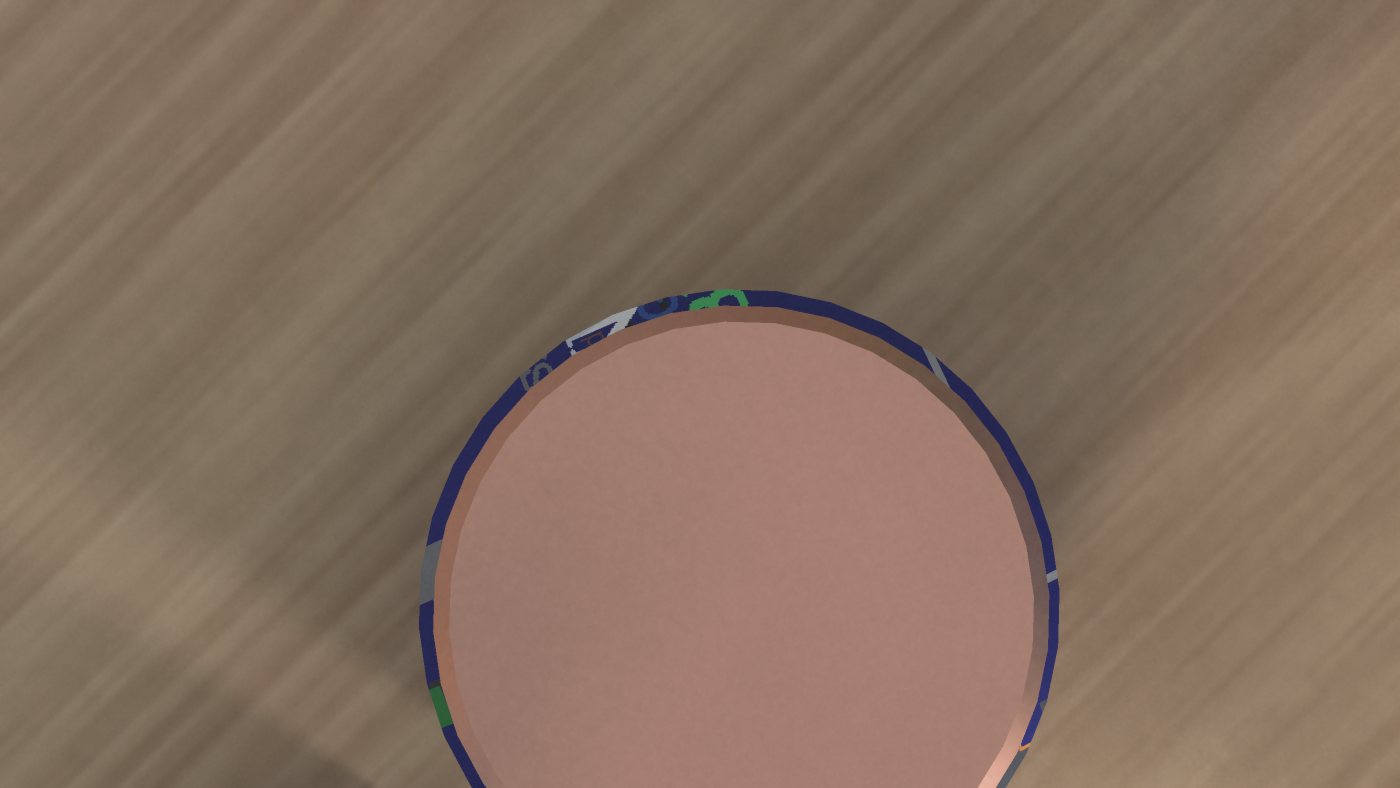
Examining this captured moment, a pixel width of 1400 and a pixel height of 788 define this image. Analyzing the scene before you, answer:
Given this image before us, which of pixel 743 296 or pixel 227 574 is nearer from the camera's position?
pixel 743 296

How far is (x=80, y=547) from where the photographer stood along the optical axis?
50.6 centimetres

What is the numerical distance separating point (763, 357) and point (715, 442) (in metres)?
0.011

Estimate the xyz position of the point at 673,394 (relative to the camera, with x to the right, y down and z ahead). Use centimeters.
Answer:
(-0.3, 0.0, 39.7)

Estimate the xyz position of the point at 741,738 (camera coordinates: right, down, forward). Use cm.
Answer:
(0.5, 4.0, 39.5)

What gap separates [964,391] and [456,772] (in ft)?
0.412

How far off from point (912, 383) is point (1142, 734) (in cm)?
12.7

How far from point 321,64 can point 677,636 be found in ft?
0.483

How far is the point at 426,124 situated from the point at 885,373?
13.3 cm

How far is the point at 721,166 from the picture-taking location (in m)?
0.509

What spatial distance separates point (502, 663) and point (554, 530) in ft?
0.054

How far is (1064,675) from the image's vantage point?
506mm

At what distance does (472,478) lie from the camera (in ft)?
1.304

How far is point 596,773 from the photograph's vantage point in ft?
1.297

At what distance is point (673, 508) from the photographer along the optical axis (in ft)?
1.300

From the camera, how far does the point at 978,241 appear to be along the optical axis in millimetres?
508

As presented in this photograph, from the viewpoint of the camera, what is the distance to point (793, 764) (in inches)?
15.56

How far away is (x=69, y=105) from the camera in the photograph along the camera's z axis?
20.03 inches

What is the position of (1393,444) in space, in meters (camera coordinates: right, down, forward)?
(0.103, 0.008, 0.507)

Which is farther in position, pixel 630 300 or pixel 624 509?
pixel 630 300

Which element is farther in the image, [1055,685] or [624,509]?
[1055,685]
